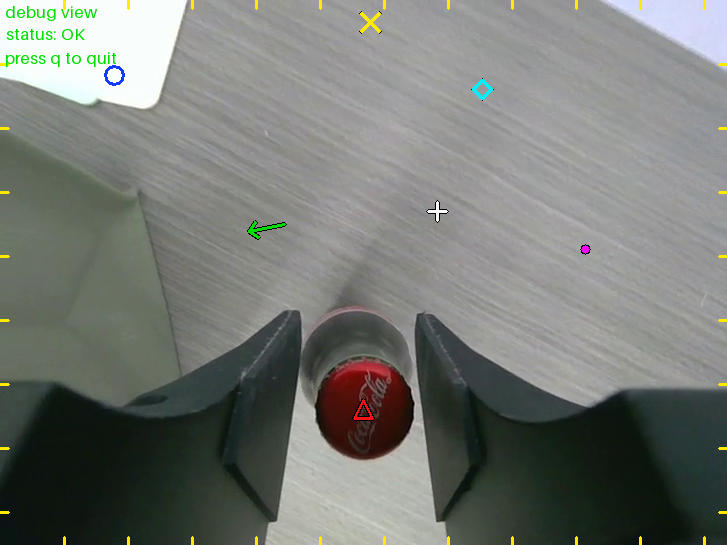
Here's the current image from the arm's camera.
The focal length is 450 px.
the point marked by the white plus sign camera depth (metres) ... 0.38
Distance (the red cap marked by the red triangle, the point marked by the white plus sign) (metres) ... 0.27
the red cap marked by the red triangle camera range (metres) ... 0.13
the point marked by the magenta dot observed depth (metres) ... 0.38
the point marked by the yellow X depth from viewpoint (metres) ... 0.39
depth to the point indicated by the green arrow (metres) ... 0.37
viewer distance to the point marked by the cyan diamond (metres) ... 0.39
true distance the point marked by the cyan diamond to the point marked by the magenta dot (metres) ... 0.17
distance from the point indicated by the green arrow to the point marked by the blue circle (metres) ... 0.17
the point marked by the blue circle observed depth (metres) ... 0.37
